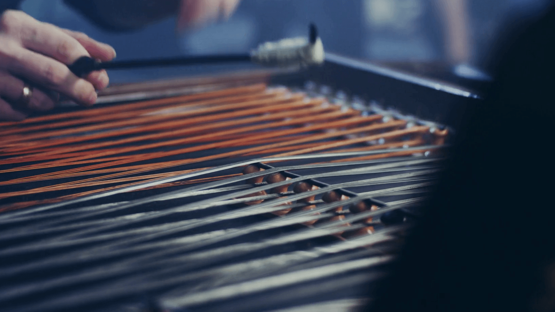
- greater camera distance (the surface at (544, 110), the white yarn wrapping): white yarn wrapping
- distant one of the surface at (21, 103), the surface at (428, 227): surface at (21, 103)
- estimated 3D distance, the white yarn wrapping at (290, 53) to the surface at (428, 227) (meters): 0.235
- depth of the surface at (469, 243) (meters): 0.318
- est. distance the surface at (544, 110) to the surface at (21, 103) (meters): 0.469
